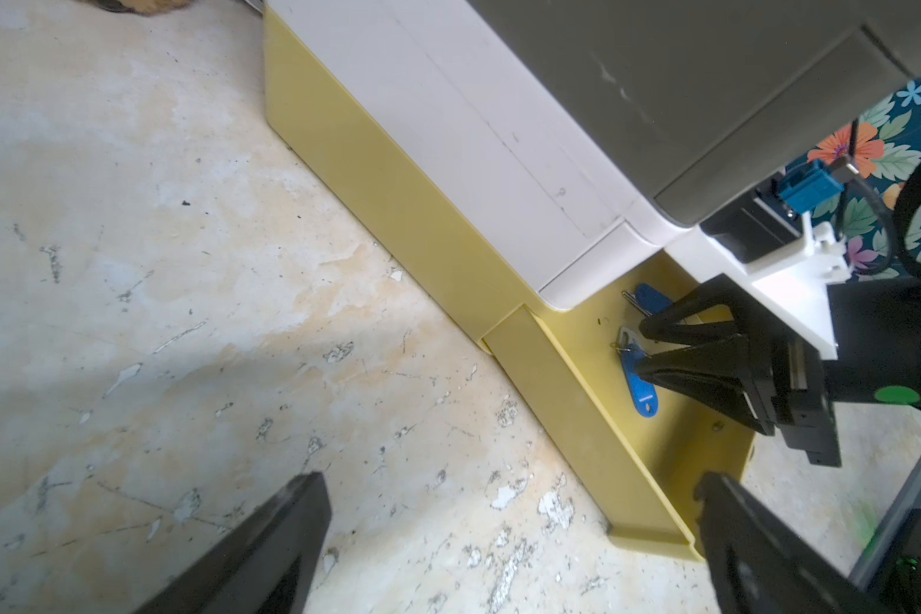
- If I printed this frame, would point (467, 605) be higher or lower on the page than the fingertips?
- Lower.
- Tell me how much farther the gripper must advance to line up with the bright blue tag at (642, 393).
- 144 millimeters.
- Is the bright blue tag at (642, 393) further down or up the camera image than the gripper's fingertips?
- Up.
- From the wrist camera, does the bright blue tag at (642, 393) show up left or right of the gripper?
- Right.
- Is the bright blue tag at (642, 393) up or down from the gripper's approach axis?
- Down.
